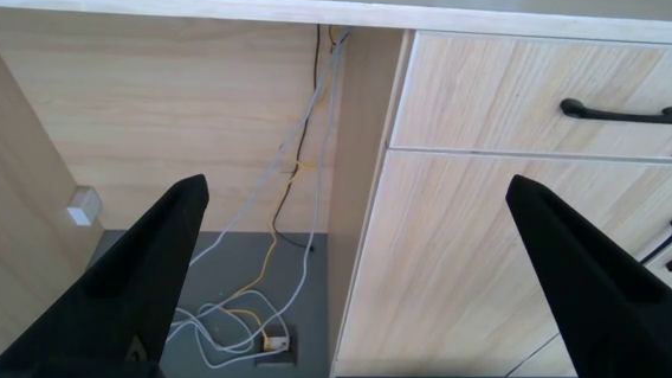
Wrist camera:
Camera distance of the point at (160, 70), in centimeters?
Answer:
91.2cm.
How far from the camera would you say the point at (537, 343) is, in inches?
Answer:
31.1in.
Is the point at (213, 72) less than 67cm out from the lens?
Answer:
No.
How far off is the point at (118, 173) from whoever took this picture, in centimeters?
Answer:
114.4cm.
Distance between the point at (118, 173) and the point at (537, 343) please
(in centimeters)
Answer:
114.4cm.
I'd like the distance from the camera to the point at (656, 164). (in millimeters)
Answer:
403mm.
